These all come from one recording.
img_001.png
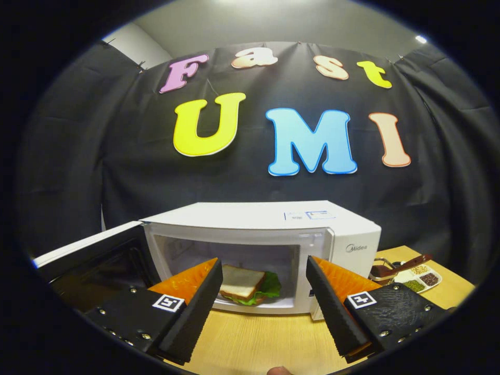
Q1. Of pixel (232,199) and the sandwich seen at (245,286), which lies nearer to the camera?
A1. the sandwich seen at (245,286)

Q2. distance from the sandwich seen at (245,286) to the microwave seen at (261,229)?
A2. 0.163 m

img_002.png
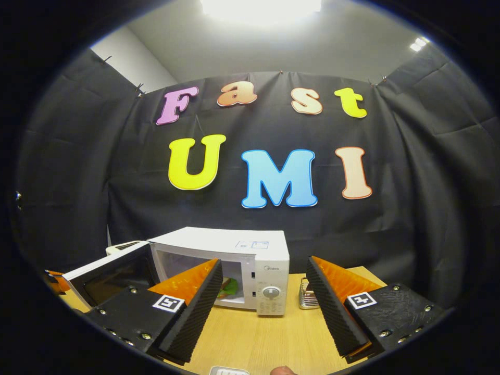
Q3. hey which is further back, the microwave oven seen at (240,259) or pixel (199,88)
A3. pixel (199,88)

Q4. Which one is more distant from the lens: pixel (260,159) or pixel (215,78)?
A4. pixel (215,78)

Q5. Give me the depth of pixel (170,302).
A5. 0.063 m

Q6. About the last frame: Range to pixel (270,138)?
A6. 0.764 m

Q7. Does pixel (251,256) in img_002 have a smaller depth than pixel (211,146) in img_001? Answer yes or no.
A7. yes

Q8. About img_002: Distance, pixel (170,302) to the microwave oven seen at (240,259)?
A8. 0.303 m

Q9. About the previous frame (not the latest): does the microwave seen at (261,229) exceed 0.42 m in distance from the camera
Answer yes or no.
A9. no

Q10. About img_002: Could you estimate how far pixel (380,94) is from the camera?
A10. 0.695 m

